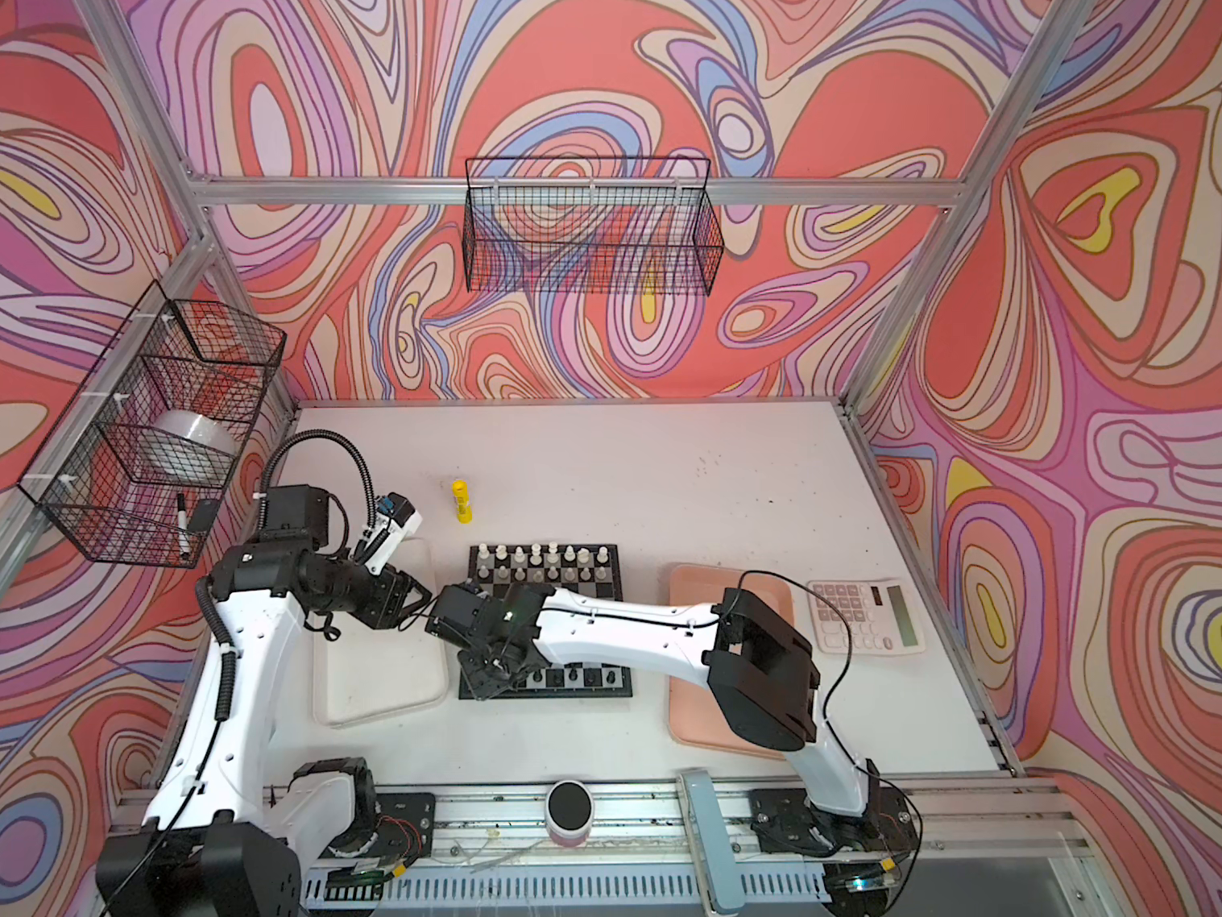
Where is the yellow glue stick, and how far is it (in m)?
(460, 487), 0.989 m
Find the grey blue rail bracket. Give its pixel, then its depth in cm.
(708, 844), 69.0 cm
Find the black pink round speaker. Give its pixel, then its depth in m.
(569, 806), 0.718 m
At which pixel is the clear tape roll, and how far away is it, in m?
(209, 431), 0.746 m
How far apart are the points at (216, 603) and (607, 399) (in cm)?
91.5
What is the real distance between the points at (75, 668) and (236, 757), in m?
0.457
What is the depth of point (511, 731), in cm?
83.5
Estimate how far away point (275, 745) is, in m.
0.812
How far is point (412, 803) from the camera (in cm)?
75.9
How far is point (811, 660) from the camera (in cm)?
54.9
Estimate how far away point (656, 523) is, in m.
1.048
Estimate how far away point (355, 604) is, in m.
0.658
